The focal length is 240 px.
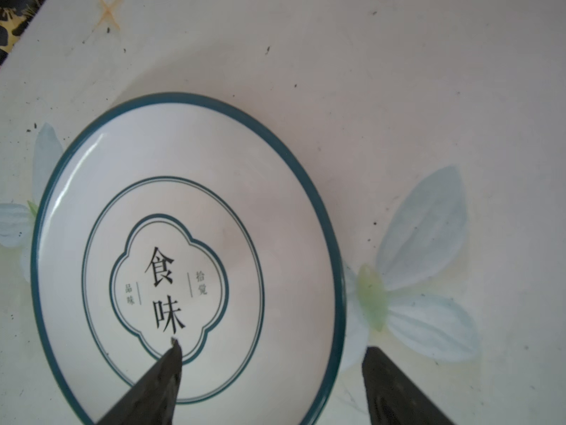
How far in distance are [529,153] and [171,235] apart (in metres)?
0.183

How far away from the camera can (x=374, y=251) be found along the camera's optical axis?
125mm

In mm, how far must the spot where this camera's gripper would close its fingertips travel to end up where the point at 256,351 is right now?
43

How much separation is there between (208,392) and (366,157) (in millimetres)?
153

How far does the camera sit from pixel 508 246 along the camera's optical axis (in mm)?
113

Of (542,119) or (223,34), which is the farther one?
(223,34)

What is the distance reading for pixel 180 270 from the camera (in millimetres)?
139

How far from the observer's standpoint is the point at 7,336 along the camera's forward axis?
7.08 inches

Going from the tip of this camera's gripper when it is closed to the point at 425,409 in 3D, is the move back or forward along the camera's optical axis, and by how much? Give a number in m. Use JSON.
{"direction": "back", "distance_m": 0.030}

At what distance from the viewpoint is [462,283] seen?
116 mm

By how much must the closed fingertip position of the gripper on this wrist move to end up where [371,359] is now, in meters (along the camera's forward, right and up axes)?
(-0.008, 0.037, 0.006)

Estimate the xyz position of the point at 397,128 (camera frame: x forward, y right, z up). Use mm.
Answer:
(124, 57, 39)

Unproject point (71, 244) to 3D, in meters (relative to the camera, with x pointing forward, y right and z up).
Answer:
(0.149, -0.139, -0.019)

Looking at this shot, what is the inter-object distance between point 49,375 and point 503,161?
31.9cm

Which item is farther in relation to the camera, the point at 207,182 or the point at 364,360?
the point at 207,182

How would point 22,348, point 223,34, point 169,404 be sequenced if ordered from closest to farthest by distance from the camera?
1. point 169,404
2. point 223,34
3. point 22,348

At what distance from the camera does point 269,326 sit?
128mm

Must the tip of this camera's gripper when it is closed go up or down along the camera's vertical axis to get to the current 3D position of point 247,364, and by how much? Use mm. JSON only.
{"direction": "down", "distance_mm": 25}

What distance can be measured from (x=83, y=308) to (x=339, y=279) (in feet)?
0.541

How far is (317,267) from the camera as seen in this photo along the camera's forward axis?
12.3cm

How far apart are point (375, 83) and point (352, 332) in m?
0.122

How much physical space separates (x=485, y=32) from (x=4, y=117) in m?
0.323

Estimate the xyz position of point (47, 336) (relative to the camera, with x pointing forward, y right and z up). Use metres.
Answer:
(0.148, -0.158, -0.077)

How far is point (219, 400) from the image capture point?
0.132 m

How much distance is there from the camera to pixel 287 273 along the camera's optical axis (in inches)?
5.00

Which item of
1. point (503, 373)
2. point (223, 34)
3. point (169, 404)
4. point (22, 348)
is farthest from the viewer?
point (22, 348)

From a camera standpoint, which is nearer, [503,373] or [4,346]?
[503,373]
